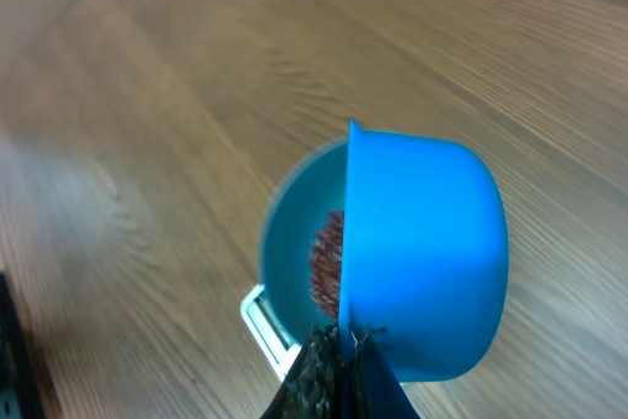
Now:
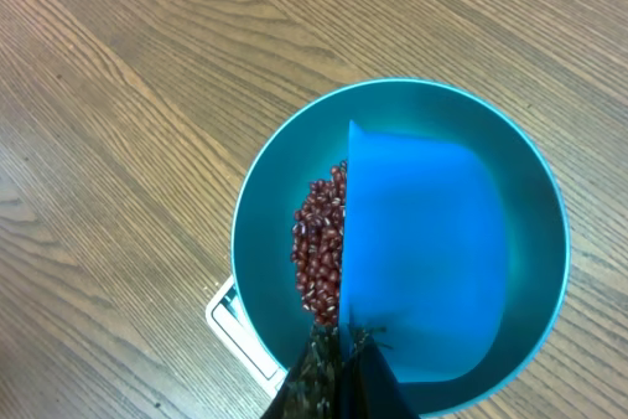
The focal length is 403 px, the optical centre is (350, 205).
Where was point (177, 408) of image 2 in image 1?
[208, 385]
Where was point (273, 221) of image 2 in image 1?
[295, 232]
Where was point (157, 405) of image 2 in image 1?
[193, 381]
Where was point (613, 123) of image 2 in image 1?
[579, 184]
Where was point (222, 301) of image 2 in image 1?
[255, 300]
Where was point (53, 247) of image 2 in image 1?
[146, 251]
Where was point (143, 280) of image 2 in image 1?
[202, 281]
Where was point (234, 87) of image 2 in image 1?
[291, 144]
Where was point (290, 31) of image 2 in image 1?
[336, 107]
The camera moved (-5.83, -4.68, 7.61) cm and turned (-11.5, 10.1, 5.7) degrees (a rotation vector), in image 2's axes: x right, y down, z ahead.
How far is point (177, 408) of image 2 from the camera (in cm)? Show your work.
Same point in image 1: (208, 385)
Lens distortion: small
Corrected for the turn = (208, 385) rotated by (11.5, -10.1, -5.7) degrees = (151, 321)
Shift in y = 321 - 408 = -87 px
Pixels from centre = 321 - 205 = 116 px
Depth = (focal length * move down - pixels from centre * move ahead) / shift = (403 * (-4.68) - 116 * 7.61) / (-87) = (-1886.04 - 882.76) / (-87) = -2768.8 / (-87) = 31.8 cm
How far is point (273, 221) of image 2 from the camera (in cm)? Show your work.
Same point in image 1: (295, 232)
Lens distortion: small
Corrected for the turn = (295, 232) rotated by (11.5, -10.1, -5.7) degrees = (218, 159)
Shift in y = 159 - 221 = -62 px
Pixels from centre = 159 - 205 = -46 px
Depth = (focal length * move down - pixels from centre * move ahead) / shift = (403 * (-4.68) - (-46) * 7.61) / (-62) = (-1886.04 - (-350.06)) / (-62) = -1535.98 / (-62) = 24.8 cm
